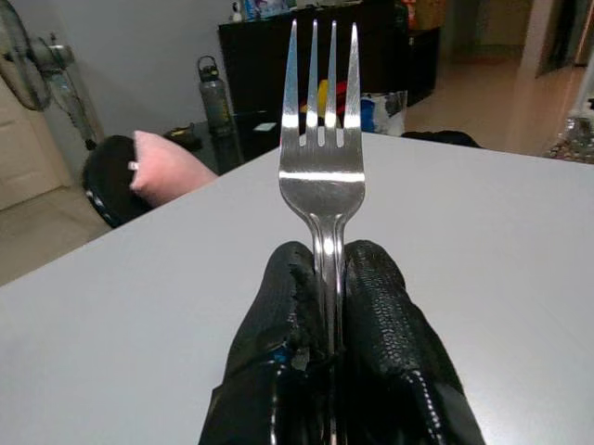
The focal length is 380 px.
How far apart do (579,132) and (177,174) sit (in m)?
1.47

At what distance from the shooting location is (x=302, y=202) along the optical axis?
11.1 cm

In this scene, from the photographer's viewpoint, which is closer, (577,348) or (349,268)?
(349,268)

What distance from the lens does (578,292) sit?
0.28m

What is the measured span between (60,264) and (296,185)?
14.83 inches

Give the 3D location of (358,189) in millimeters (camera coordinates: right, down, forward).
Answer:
(18, -9, 114)

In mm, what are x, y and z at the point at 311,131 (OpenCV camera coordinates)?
(4, -29, 125)

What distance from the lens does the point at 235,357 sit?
64mm

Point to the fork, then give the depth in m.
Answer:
(320, 158), 0.120 m

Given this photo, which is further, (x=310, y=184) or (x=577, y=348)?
(x=577, y=348)

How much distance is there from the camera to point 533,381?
225mm

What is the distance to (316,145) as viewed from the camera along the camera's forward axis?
0.402 feet

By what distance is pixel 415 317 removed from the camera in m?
0.07

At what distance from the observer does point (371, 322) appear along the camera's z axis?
0.218 ft

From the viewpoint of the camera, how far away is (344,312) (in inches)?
3.21

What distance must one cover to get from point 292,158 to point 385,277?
0.06m

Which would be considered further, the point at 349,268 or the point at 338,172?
the point at 338,172

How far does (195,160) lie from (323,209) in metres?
0.82
